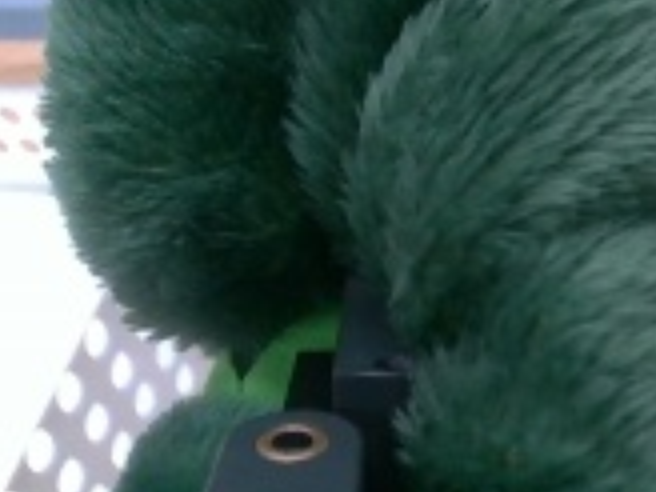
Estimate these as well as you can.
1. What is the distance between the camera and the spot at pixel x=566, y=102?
69 mm.
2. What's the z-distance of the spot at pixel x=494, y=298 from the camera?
72 mm.
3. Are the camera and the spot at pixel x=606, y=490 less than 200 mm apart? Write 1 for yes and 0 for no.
1
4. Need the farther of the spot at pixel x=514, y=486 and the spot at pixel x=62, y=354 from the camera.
The spot at pixel x=62, y=354.
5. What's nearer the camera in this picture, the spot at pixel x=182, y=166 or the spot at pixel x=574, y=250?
The spot at pixel x=574, y=250.
